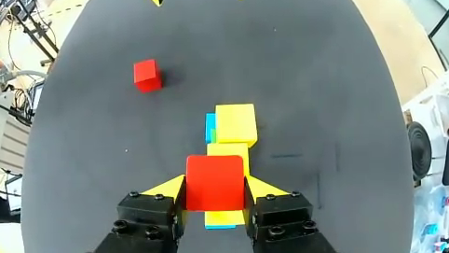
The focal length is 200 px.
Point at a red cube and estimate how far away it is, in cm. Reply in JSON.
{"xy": [146, 75], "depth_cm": 23.4}
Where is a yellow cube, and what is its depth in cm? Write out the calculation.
Position in the image: (236, 119)
Edge pixels: (216, 126), (256, 125)
Size in pixels = √((256 - 216)² + (126 - 125)²) = 40 px
Actual size ≈ 3.0 cm
Distance = focal length · actual size / size in pixels = 200 · 3.0 / 40 = 15.0 cm
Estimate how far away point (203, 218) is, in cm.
19.3
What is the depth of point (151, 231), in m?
0.061
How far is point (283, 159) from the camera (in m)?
0.222
